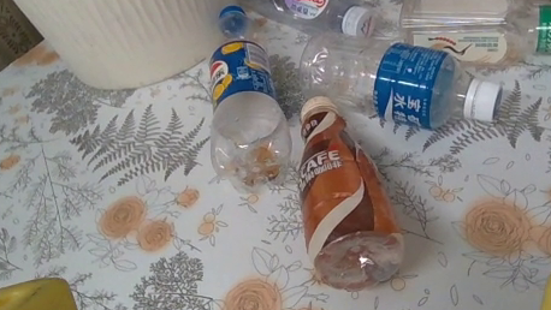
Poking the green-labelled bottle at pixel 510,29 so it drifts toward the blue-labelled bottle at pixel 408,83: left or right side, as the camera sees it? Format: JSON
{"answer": "right"}

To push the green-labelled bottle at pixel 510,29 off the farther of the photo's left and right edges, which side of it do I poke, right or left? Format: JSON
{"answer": "right"}

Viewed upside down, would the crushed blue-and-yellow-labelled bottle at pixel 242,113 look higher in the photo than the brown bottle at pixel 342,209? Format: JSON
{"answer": "no"}

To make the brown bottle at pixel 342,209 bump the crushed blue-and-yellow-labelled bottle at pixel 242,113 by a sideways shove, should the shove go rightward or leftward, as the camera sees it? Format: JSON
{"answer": "leftward"}

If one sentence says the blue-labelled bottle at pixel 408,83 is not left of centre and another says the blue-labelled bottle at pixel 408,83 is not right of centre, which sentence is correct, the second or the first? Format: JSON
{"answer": "the first"}

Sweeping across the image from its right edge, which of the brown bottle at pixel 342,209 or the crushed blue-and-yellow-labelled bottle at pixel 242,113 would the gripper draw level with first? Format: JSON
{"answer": "the brown bottle"}

